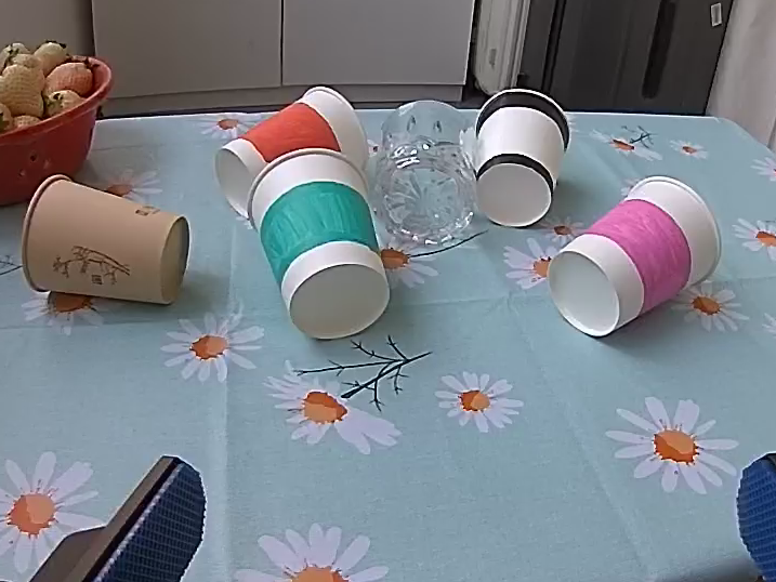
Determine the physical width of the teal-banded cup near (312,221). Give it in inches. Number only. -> 2.4
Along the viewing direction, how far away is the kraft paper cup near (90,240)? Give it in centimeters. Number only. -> 32.4
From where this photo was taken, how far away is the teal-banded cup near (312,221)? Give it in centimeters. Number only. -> 34.3
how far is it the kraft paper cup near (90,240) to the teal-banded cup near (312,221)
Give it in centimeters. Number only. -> 12.7
